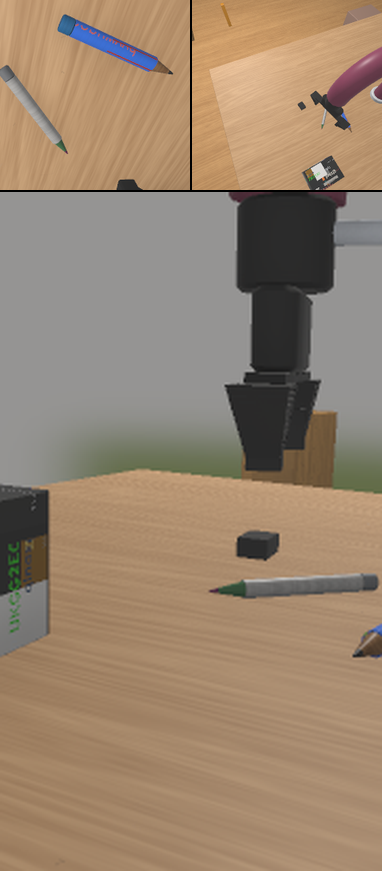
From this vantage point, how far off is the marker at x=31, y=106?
0.181 m.
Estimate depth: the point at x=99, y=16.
0.179 m.
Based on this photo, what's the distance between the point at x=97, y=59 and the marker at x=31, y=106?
0.077 m.
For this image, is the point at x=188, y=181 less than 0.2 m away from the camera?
No.
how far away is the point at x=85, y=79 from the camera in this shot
0.197 m.
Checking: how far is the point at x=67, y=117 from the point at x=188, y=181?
0.186 m.
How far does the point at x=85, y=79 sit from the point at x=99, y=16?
0.056 m.
